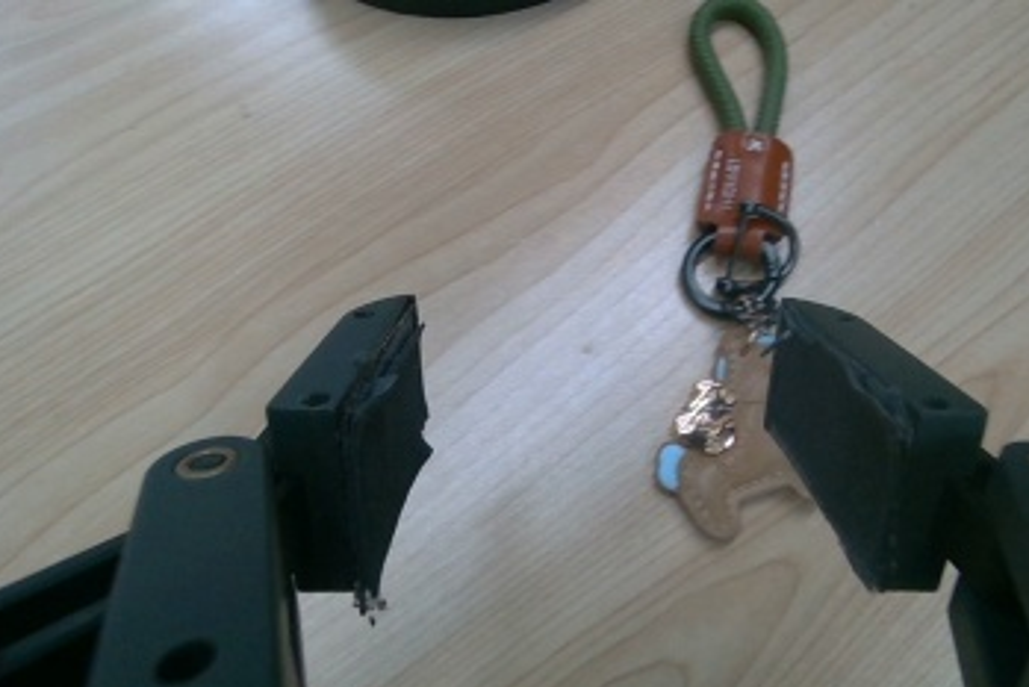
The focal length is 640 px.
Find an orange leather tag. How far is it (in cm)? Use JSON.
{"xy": [750, 154], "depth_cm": 19.1}
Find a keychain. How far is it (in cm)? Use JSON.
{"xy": [714, 473], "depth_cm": 16.4}
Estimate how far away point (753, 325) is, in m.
0.179
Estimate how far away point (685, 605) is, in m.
0.156
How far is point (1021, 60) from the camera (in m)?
0.221
